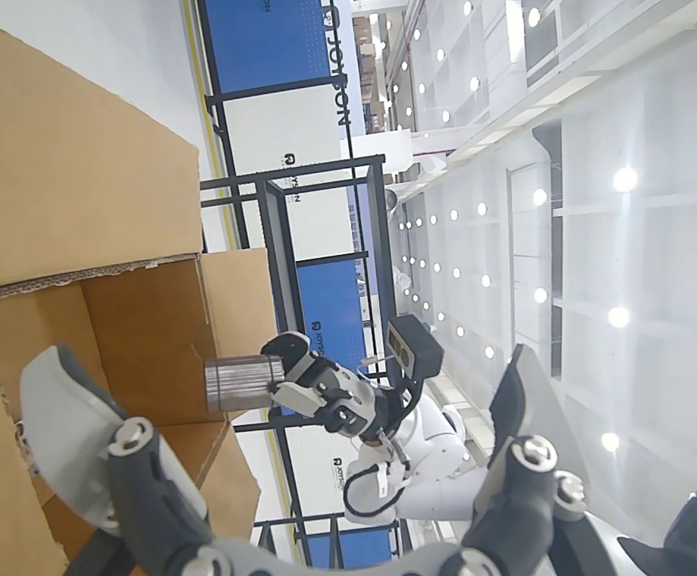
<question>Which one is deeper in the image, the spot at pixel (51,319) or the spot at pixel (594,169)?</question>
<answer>the spot at pixel (594,169)</answer>
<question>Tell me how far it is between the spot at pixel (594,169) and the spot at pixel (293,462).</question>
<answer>roughly 15.7 ft</answer>
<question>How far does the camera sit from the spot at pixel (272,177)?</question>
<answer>roughly 3.4 ft</answer>
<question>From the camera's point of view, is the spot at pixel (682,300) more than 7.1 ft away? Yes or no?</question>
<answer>yes</answer>
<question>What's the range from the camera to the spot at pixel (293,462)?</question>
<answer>roughly 10.8 ft</answer>
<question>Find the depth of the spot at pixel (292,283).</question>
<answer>roughly 4.3 ft</answer>
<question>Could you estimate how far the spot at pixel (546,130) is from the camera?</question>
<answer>roughly 17.2 ft</answer>
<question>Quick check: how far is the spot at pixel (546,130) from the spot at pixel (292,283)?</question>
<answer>roughly 17.5 ft</answer>
